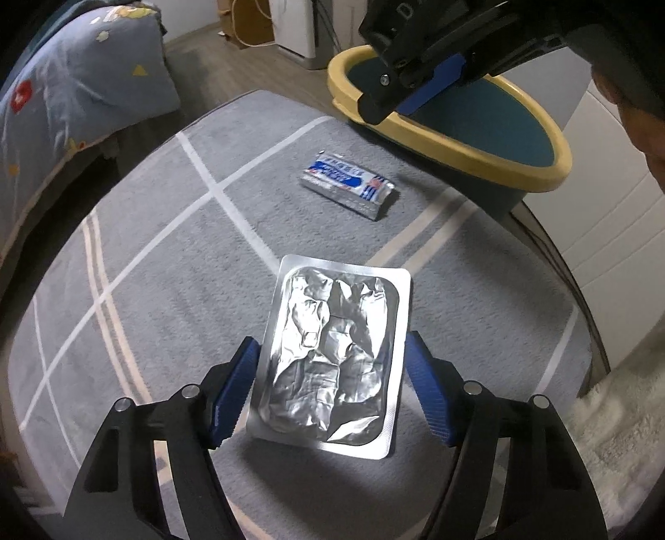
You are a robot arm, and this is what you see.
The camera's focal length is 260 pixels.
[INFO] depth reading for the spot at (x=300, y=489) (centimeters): 9.3
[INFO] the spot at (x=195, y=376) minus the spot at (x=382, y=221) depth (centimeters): -3.0
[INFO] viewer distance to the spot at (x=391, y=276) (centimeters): 13.0
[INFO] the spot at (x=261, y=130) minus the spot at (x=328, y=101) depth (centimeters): -40.7
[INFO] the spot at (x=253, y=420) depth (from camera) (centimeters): 10.7
